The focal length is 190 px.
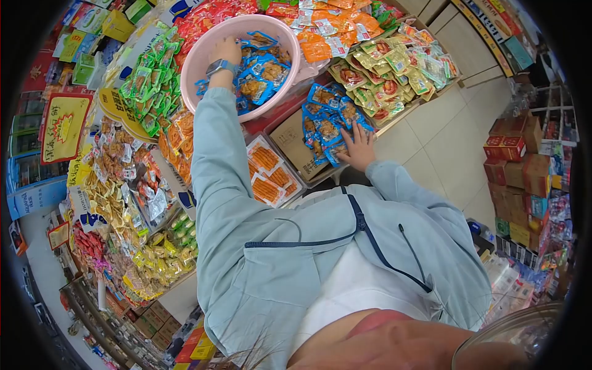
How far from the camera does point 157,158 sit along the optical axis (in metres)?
0.54

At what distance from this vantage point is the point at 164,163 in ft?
1.80

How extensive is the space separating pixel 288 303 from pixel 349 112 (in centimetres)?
55.9

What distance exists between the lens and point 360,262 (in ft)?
0.66

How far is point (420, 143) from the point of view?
125.5 centimetres

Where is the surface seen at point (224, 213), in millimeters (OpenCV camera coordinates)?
(-94, 32, 244)

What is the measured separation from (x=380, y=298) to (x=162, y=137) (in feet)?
2.29

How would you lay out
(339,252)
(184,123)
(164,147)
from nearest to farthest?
1. (339,252)
2. (184,123)
3. (164,147)

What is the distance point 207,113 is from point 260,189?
351 mm

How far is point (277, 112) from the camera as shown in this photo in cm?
60.6

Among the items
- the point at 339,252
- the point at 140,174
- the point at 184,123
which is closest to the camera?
the point at 339,252

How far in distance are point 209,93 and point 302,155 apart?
0.39 m

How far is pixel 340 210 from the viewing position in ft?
0.91

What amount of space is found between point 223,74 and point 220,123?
0.13 metres

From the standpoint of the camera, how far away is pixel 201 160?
0.959ft

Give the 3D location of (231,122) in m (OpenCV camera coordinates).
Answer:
(-0.115, -0.123, 0.322)

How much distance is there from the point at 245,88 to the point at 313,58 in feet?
0.70

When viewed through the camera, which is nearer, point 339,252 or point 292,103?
point 339,252

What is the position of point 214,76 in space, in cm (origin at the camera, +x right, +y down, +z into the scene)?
(-17.2, -24.2, 33.1)

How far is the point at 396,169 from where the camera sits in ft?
1.48

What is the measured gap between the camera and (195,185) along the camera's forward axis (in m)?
0.28

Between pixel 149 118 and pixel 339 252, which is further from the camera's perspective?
pixel 149 118

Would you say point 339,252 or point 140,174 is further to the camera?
point 140,174
